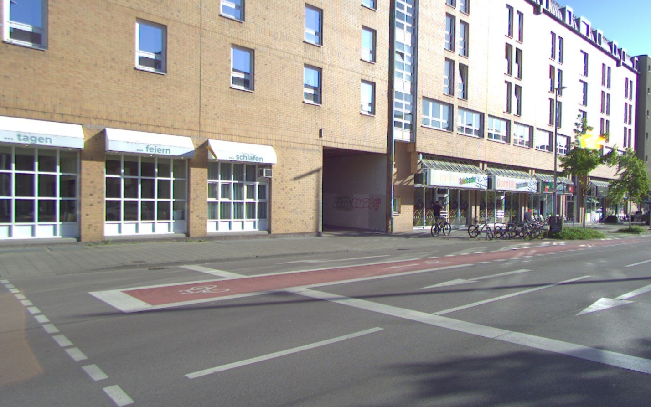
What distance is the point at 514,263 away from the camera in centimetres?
1295

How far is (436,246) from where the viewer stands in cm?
1903

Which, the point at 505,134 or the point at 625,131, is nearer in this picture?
the point at 505,134

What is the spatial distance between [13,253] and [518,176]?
31943 millimetres

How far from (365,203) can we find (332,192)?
307 centimetres

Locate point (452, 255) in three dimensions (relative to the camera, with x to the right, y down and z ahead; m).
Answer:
(4.29, 1.67, 15.29)

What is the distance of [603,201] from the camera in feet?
164

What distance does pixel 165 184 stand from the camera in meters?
19.4

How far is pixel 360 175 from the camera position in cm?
2721

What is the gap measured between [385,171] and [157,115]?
13.2 m

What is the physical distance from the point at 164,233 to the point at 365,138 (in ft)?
38.3

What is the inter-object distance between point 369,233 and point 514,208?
60.5 feet

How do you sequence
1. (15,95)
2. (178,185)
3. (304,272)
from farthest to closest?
(178,185), (15,95), (304,272)

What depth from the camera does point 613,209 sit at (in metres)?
50.9

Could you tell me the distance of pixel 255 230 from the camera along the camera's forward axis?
1976cm

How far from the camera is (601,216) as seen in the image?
50.2 metres

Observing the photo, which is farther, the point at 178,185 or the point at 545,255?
the point at 178,185

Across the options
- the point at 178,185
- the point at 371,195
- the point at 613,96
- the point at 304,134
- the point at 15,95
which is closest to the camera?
the point at 15,95

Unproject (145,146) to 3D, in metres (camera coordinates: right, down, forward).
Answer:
(-6.43, -1.98, 16.15)

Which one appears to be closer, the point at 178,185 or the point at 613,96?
the point at 178,185

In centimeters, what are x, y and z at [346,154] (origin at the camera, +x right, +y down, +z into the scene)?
(132, -291, 2811)

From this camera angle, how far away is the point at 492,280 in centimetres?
968

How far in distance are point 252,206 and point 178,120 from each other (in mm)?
4840
